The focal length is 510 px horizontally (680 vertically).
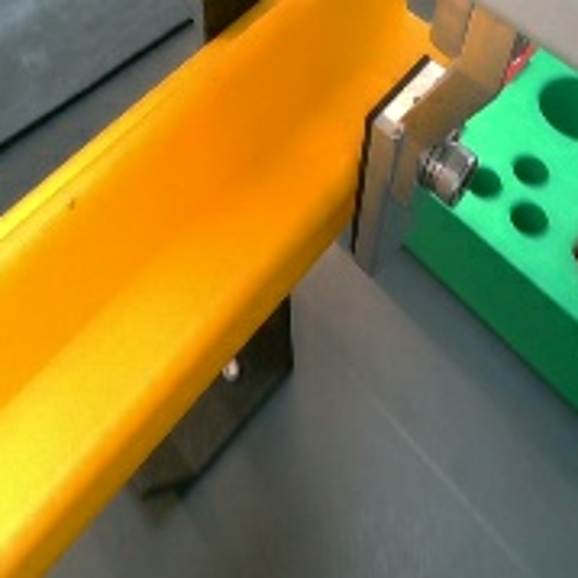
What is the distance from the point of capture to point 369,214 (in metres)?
0.135

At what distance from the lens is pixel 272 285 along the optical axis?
0.132m

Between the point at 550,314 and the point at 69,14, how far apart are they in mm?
427

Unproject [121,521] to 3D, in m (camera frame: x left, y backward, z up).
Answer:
(0.093, -0.282, -0.097)

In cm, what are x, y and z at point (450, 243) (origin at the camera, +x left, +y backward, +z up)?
(-10.2, -31.9, 2.2)

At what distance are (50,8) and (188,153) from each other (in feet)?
1.291

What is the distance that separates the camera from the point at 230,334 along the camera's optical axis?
127mm

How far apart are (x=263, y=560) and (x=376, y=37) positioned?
20.6 cm

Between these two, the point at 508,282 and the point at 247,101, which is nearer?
the point at 247,101

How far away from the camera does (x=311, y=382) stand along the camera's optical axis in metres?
0.315

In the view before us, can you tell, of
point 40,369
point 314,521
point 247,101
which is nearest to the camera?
point 40,369

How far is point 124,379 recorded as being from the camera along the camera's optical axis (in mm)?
115

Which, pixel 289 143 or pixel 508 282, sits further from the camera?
pixel 508 282

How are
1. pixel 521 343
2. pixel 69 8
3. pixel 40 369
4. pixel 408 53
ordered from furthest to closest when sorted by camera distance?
pixel 69 8 → pixel 521 343 → pixel 408 53 → pixel 40 369

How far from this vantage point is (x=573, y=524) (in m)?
0.271

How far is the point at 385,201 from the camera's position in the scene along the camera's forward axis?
0.130 m

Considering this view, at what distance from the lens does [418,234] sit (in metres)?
0.340

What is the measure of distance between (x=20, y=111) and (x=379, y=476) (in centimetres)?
36.8

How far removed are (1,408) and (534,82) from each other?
1.202 feet

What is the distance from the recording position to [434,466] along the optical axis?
0.288 metres

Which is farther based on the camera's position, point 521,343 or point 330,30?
point 521,343

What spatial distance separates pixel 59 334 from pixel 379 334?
240 millimetres

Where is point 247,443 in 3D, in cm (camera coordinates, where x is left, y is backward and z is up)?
(2.5, -29.9, -6.8)
